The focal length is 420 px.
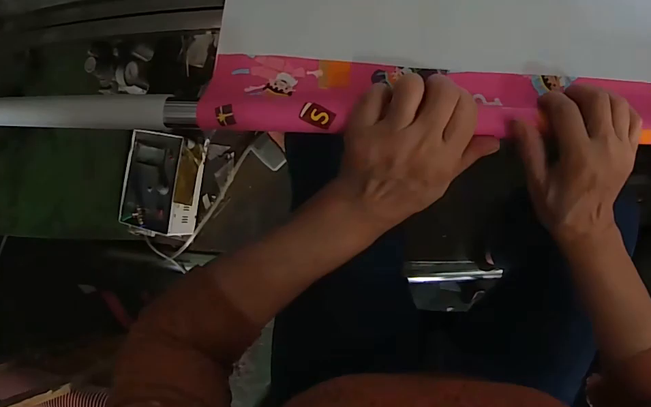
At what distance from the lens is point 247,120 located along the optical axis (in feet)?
0.979

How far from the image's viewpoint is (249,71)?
32.2 centimetres

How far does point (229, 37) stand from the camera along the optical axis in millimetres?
324

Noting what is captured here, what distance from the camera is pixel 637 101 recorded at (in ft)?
0.919

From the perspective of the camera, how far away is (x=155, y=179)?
0.867 meters

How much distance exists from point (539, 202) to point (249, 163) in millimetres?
761

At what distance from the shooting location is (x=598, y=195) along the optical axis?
0.256m

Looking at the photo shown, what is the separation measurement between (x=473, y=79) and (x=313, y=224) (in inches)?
6.65

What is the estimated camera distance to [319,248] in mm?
319

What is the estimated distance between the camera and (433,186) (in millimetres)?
287

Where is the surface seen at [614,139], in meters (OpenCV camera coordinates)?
(0.201, -0.040, 0.239)

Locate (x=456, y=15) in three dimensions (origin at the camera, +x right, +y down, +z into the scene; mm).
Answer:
(103, -151, 300)

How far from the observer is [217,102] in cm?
30.3

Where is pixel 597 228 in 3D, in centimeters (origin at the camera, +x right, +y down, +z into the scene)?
(20.4, 2.6, 26.9)
